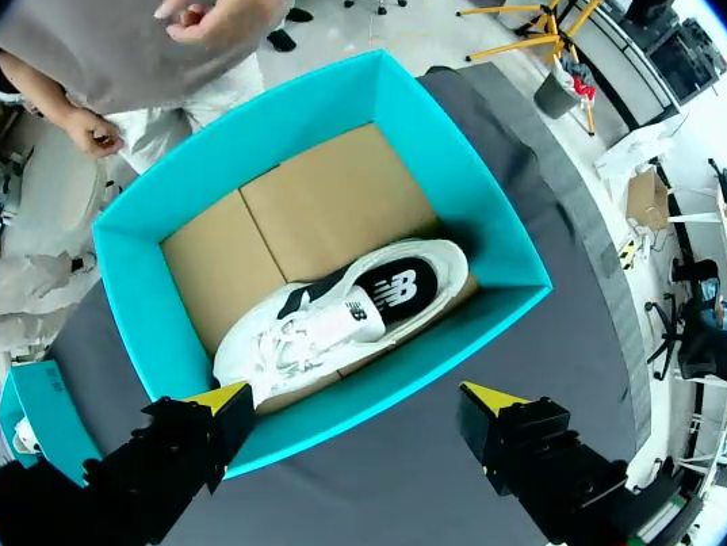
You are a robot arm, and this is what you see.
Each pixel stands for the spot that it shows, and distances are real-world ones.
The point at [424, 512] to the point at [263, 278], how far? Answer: Looks like 429 millimetres.
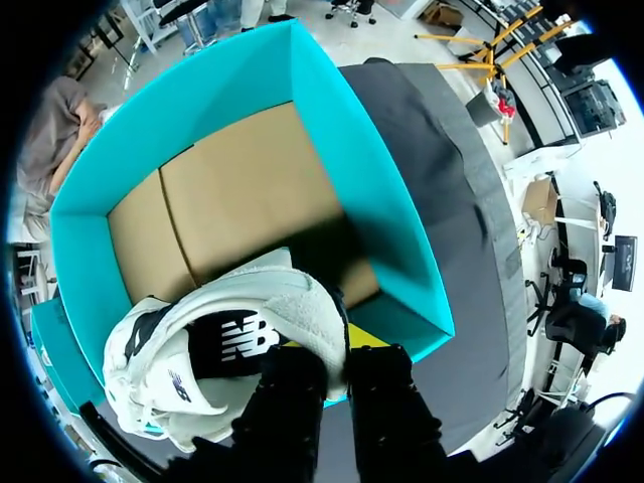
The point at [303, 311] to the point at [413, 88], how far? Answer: Looks like 378 millimetres.
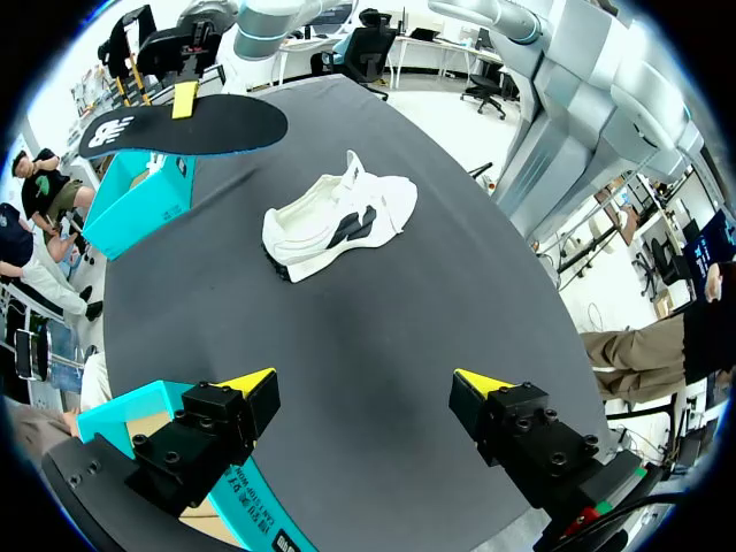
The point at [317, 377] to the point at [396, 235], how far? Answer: Looks like 277 millimetres.
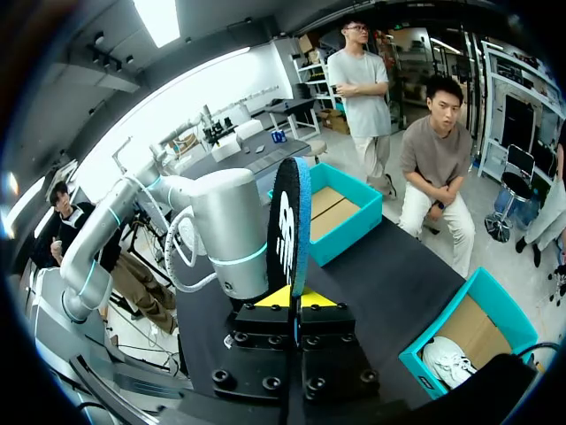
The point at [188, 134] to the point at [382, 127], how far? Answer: Looks like 4095 millimetres.
